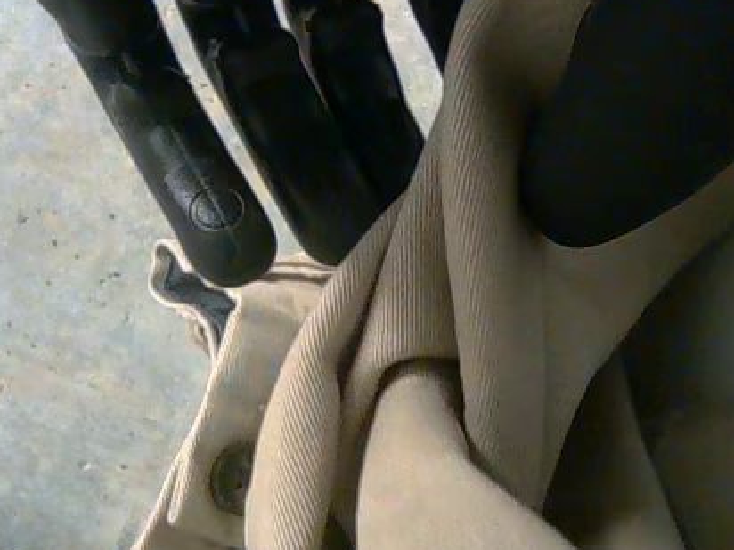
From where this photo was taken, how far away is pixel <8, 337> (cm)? 42.4 centimeters
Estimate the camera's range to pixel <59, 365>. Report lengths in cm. 42.6 centimeters
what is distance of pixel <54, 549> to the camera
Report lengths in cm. 41.4 centimeters
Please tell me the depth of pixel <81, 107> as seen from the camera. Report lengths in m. 0.445 meters
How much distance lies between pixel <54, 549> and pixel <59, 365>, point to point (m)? 0.105 meters
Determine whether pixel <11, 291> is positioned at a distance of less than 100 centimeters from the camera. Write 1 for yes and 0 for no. 1
